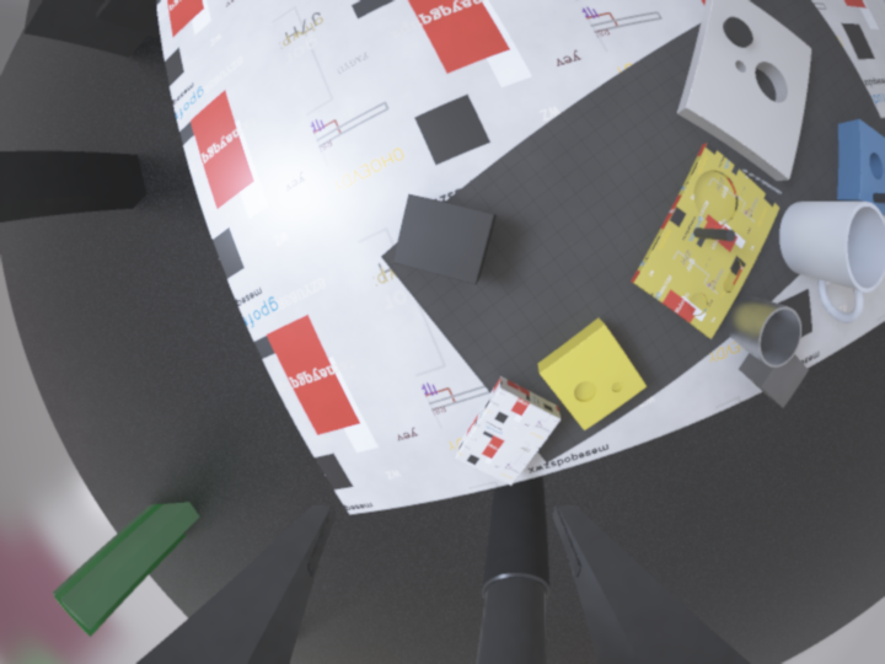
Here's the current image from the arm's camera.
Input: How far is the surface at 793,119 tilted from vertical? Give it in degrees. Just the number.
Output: 90
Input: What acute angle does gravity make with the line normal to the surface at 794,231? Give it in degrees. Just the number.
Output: 90
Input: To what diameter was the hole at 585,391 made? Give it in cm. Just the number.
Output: 2
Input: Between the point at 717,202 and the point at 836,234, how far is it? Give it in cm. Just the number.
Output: 12
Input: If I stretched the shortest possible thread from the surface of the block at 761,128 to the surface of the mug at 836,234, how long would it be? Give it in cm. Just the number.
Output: 3
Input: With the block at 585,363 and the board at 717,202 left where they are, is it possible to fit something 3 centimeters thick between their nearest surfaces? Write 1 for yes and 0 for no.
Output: 1
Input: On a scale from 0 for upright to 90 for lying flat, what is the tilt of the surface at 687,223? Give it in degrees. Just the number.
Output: 89
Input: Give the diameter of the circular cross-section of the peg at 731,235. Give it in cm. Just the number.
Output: 1
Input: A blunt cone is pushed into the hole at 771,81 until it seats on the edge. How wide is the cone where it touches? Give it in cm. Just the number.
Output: 4
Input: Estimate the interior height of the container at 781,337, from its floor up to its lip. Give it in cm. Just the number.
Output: 6
